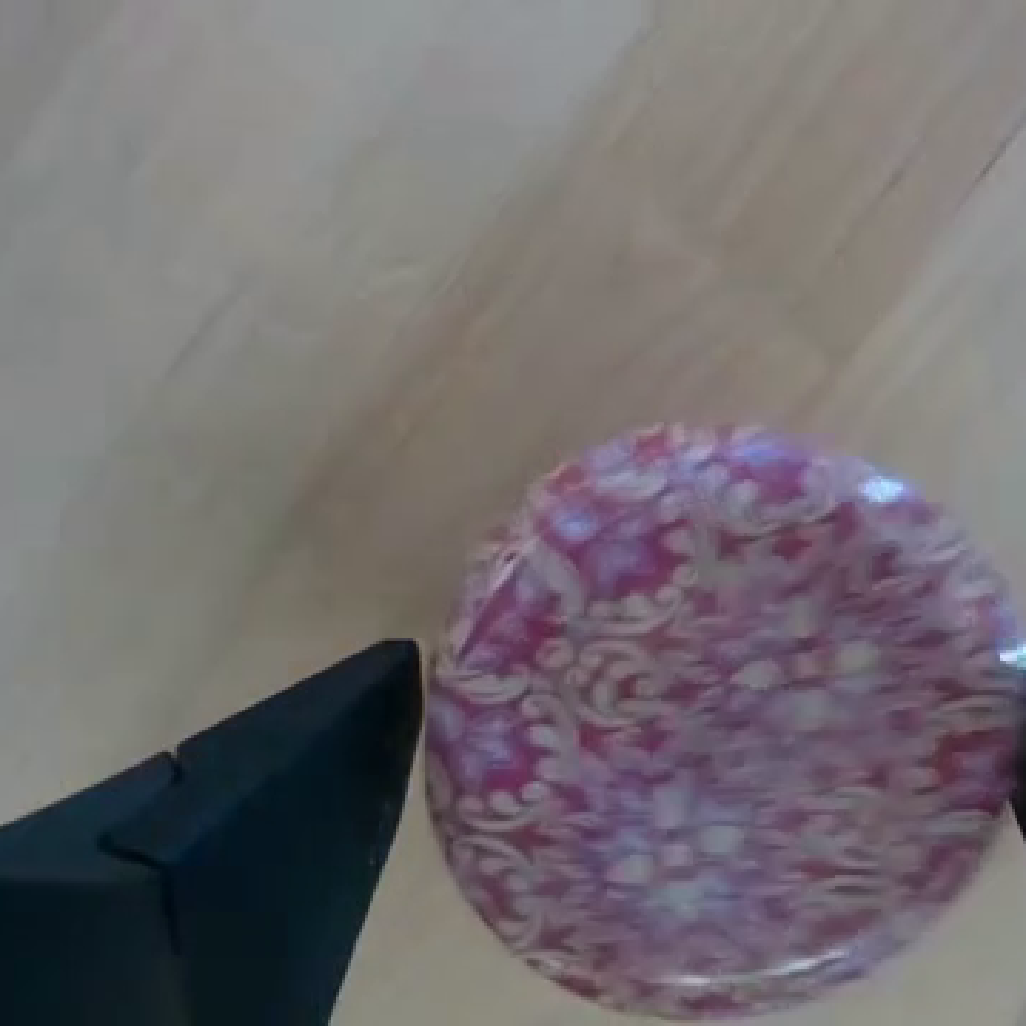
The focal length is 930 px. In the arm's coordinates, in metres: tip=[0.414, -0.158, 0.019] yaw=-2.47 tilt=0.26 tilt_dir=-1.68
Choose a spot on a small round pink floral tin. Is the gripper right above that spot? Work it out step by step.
Small round pink floral tin: at (728, 716)
Spot straight below the gripper: (700, 683)
Offset right in the image: about -0.003 m
Offset up in the image: about 0.004 m
Image right, in the arm's axes = (cos(yaw), sin(yaw)) = (cos(-2.47), sin(-2.47)) = (-0.783, -0.622)
Image up, in the arm's axes = (-sin(yaw), cos(yaw)) = (0.622, -0.783)
Move = offset right * image right + offset up * image up = -0.003 * (-0.783, -0.622) + 0.004 * (0.622, -0.783) = (0.005, -0.001) m
Goal = tip + move = (0.414, -0.158) + (0.005, -0.001) = (0.419, -0.159) m
Distance to move = sqrt(0.005^2 + (-0.001)^2) = 0.005 m
Lined up (within 0.02 m)? 0.005 < 0.02, so yes
